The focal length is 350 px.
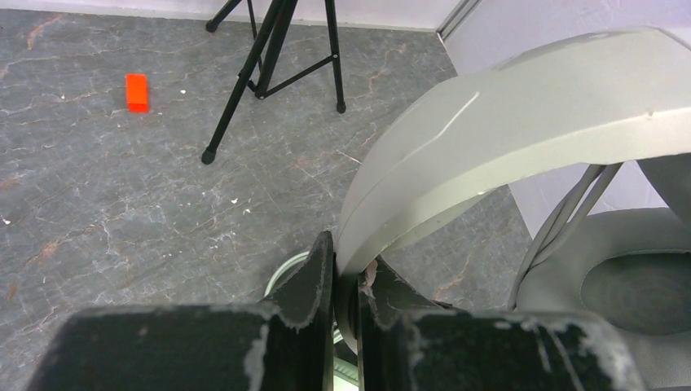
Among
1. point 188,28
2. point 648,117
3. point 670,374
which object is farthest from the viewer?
point 188,28

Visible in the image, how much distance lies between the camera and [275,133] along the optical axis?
0.614m

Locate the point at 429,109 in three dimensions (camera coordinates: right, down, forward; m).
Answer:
(0.021, -0.023, 0.093)

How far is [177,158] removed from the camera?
20.92 inches

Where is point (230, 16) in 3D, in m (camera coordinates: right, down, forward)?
(-0.228, -0.339, 0.660)

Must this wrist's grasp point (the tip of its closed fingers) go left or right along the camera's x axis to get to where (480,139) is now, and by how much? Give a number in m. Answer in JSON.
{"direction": "right", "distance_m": 0.030}

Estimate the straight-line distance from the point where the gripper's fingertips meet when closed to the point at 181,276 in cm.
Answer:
41.3

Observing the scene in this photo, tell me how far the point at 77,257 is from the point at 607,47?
553 millimetres

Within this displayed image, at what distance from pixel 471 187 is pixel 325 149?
579mm

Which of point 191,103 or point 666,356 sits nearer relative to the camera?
point 666,356

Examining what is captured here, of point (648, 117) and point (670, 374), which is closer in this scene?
point (648, 117)

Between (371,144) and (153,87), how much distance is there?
384mm

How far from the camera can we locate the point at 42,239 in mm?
432

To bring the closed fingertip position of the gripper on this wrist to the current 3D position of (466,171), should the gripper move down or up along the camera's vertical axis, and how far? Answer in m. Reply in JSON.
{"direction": "up", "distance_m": 0.024}

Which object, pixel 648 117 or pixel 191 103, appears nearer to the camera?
pixel 648 117

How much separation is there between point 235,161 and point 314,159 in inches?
5.34

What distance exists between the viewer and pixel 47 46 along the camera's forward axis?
20.11 inches

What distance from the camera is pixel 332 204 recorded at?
24.09 inches

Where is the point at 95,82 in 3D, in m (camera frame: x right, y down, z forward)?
(-0.381, -0.170, 0.521)

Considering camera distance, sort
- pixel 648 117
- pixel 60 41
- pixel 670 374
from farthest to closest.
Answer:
pixel 60 41 → pixel 670 374 → pixel 648 117

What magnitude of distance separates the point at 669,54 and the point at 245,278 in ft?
1.689

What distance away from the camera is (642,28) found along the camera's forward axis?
0.079 meters

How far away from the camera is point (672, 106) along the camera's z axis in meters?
0.062

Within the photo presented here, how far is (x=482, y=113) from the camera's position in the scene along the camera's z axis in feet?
0.262

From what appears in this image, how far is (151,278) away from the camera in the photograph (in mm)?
464

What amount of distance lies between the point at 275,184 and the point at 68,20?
40.1 centimetres

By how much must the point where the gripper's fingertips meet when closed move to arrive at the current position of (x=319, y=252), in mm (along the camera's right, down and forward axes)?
(-8, 0, -32)
